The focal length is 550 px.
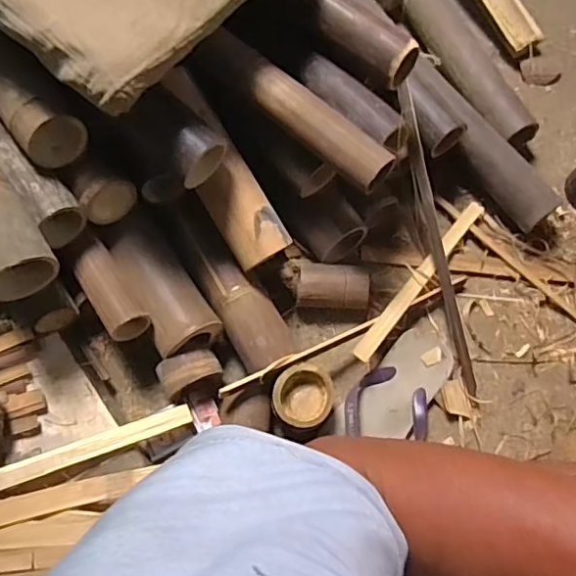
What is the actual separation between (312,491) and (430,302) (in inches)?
21.65

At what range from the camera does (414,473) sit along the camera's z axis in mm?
281

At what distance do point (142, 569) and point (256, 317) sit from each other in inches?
20.26

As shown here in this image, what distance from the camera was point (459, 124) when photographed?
2.360 feet

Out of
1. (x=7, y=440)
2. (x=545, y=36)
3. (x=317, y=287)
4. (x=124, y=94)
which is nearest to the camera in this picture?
(x=124, y=94)

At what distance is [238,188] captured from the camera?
65.3 cm

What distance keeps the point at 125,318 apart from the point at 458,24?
65.8cm

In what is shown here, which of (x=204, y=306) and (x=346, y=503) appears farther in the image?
(x=204, y=306)

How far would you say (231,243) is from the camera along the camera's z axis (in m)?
0.664

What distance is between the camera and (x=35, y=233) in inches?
22.06

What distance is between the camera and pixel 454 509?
0.269 metres

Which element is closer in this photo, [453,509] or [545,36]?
[453,509]

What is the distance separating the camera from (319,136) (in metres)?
0.600

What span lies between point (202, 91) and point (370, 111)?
199mm

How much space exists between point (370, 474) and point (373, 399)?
41.1 centimetres

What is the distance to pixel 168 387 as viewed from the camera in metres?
0.653

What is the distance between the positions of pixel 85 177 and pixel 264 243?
0.220m

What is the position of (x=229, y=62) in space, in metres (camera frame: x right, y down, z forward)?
(-0.064, -0.255, 0.643)

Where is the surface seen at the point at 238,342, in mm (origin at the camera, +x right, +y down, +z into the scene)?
(-58, 68, 667)

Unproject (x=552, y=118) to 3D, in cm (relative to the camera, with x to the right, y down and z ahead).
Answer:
(41.7, -26.4, 85.7)

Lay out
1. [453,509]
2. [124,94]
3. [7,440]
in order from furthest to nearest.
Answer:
[7,440], [124,94], [453,509]

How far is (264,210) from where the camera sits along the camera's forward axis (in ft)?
2.166

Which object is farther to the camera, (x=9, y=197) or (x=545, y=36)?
(x=545, y=36)
